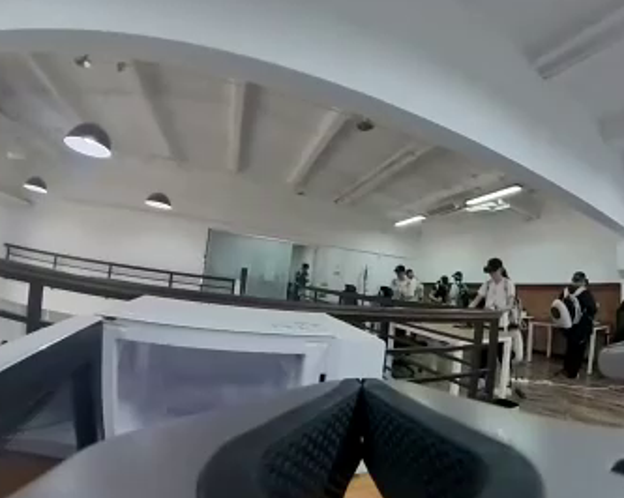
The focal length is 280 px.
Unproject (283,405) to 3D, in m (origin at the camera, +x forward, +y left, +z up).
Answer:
(0.086, 0.010, -0.051)

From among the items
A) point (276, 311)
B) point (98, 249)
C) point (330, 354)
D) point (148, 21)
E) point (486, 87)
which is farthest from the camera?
point (98, 249)

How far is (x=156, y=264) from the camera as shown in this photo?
487.9 cm

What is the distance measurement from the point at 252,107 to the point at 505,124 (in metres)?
3.301

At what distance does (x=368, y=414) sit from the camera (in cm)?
9.6

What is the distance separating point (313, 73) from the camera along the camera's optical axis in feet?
4.416

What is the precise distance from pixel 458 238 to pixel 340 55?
163.79 inches

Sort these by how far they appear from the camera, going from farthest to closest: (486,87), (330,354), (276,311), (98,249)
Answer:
(98,249), (486,87), (276,311), (330,354)

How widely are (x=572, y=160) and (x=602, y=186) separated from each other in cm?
80.5

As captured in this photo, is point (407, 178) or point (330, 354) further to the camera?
point (407, 178)

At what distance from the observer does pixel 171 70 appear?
10.258ft

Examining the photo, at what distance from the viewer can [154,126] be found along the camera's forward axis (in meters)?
4.141

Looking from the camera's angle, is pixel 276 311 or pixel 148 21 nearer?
pixel 276 311

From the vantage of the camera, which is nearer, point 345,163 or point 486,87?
point 486,87

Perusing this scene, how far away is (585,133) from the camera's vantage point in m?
2.190

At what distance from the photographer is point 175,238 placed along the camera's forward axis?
4.989m

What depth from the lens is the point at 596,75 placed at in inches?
68.00

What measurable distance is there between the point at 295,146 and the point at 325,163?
1.966ft

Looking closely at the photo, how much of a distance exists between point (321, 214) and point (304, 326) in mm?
4738

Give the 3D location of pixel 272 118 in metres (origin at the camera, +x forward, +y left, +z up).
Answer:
(4.017, 0.621, 1.929)

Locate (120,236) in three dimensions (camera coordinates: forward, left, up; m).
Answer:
(4.698, 3.417, 0.207)

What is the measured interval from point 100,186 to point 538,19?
21.566 feet

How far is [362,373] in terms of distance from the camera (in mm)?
407
